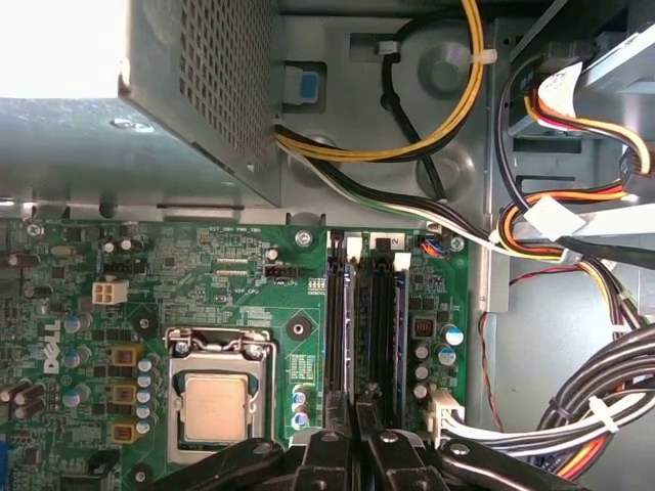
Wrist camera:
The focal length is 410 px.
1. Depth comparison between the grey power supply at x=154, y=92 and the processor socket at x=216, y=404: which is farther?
The processor socket
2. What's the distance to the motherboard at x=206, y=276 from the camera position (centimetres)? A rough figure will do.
20 centimetres
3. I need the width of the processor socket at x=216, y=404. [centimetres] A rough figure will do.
3 centimetres
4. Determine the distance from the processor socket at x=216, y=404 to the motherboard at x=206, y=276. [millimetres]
60 millimetres
